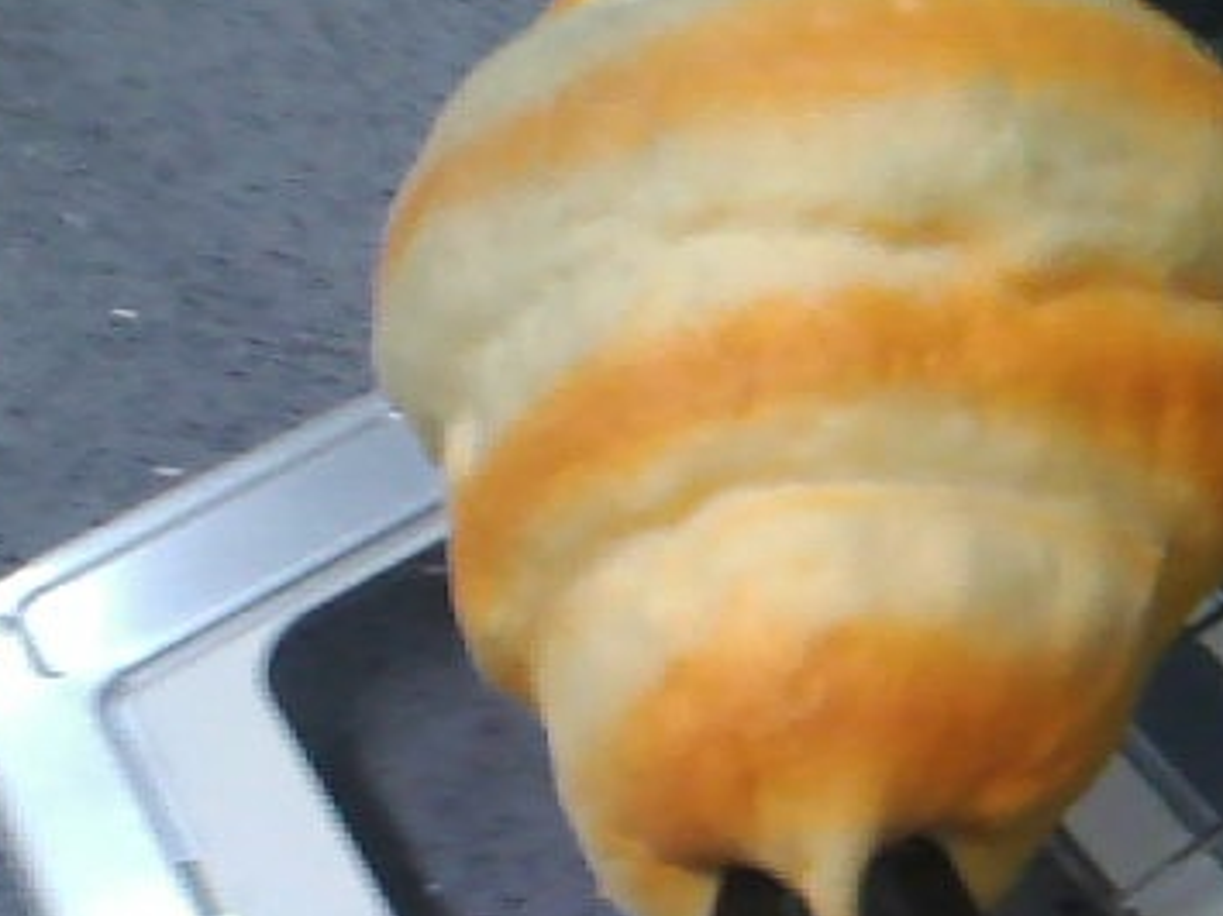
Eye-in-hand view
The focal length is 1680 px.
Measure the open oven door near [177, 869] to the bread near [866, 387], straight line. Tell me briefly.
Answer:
approx 0.186 metres
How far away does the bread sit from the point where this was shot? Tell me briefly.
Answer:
Close to 0.111 metres.
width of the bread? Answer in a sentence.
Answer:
It measures about 0.067 metres.
